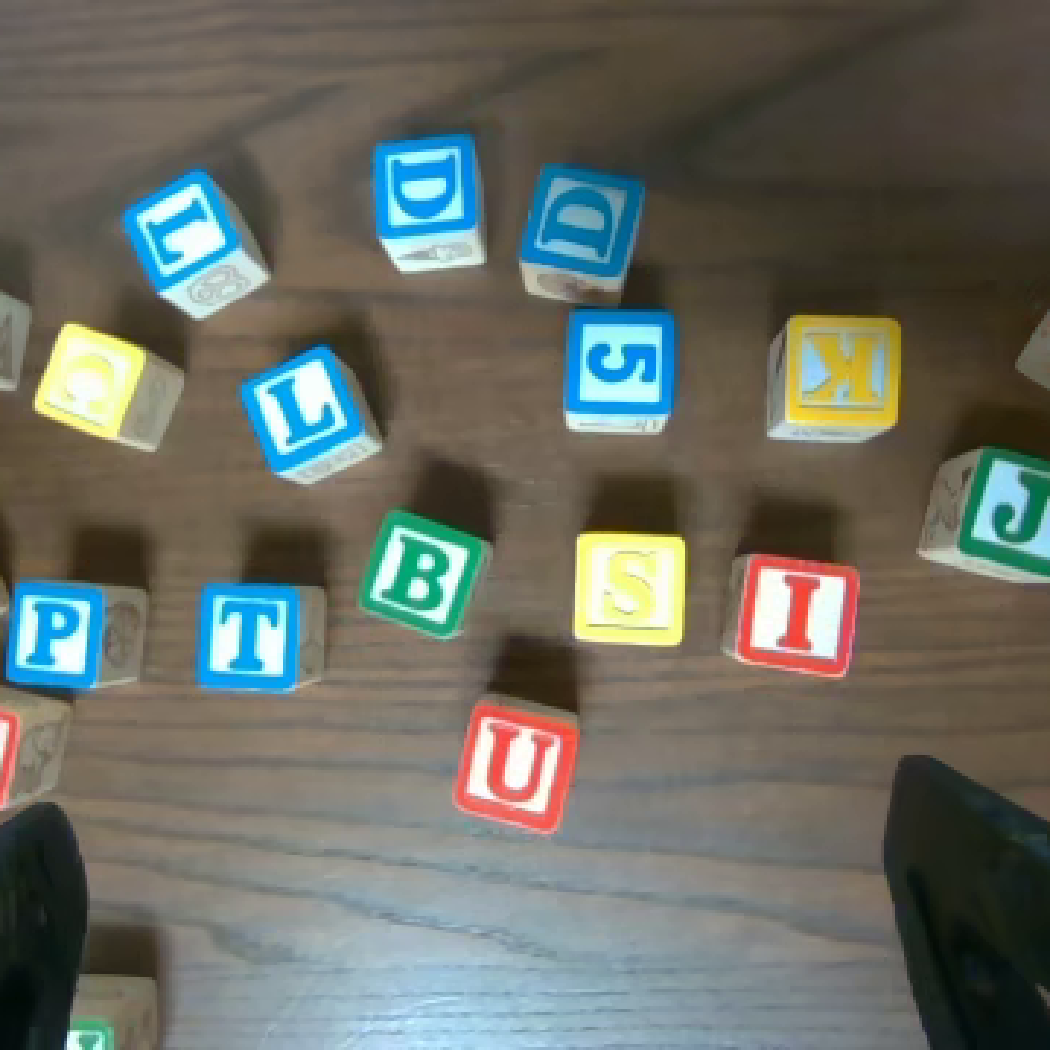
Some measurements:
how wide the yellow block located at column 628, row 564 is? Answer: Around 3.0 centimetres
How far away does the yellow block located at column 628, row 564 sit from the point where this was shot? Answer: Around 26.3 centimetres
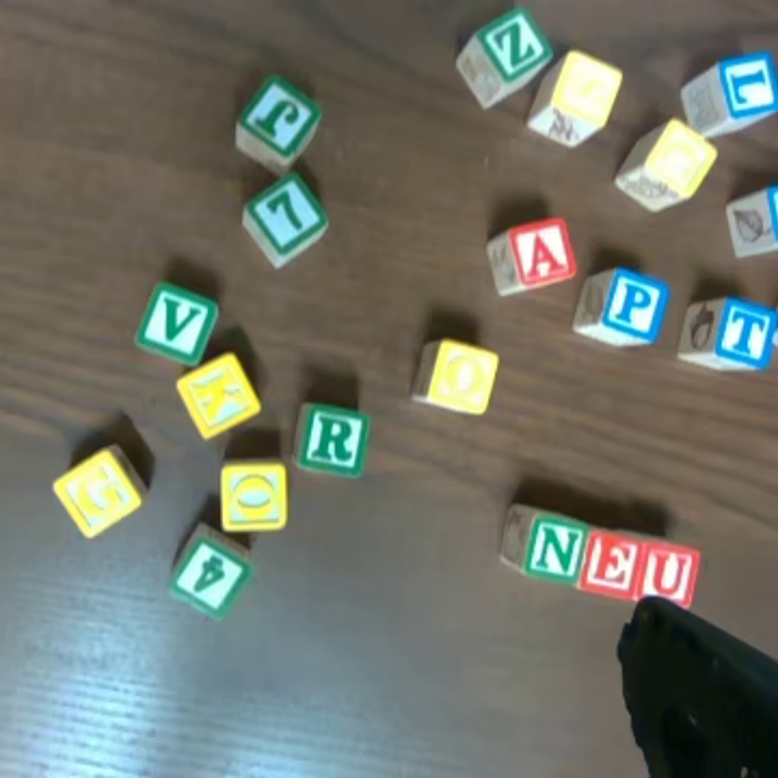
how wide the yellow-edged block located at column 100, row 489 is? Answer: Around 3.3 centimetres
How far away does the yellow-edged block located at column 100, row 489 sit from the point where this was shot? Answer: Around 31.8 centimetres
